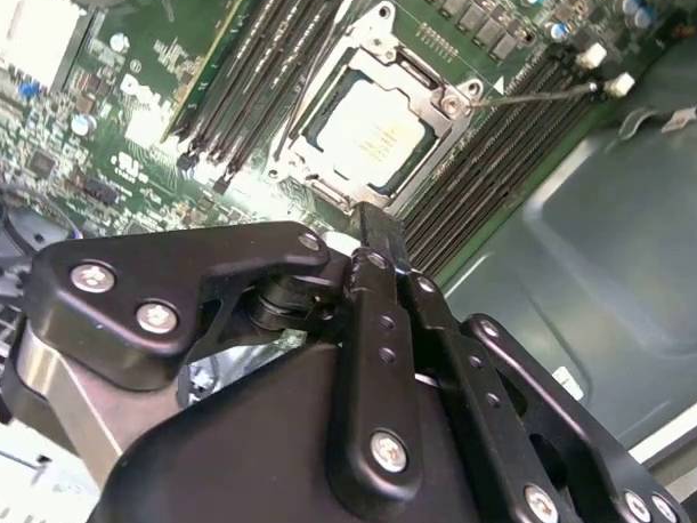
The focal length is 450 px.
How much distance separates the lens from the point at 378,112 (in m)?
0.220

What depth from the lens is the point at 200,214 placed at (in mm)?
249

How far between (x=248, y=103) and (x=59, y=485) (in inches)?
8.57

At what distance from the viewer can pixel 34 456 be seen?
0.222m

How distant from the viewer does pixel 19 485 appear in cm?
22.8

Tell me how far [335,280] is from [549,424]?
0.059m

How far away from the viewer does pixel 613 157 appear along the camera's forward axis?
0.715ft

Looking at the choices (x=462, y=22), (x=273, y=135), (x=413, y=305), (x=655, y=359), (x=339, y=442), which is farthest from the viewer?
(x=273, y=135)

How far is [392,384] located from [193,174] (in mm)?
183

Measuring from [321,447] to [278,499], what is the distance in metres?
0.011

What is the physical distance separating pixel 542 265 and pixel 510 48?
0.102m

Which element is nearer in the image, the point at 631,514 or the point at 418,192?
the point at 631,514

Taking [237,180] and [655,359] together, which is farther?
[237,180]

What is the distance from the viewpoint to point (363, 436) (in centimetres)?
6.3

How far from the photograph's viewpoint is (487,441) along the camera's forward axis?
0.074 metres

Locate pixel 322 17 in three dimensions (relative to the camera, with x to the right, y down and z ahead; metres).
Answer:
(-0.012, -0.113, 0.206)

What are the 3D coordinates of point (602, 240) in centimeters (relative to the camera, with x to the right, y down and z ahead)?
(10.9, -0.9, 19.4)

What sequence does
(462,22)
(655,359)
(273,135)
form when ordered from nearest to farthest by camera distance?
1. (655,359)
2. (462,22)
3. (273,135)

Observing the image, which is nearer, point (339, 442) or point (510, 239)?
point (339, 442)

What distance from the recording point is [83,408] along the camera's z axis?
6.4 centimetres

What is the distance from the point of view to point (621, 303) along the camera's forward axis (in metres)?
0.168

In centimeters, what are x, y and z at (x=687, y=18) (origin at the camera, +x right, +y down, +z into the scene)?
(15.9, -11.4, 21.1)

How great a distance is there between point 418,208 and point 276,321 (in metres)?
0.158
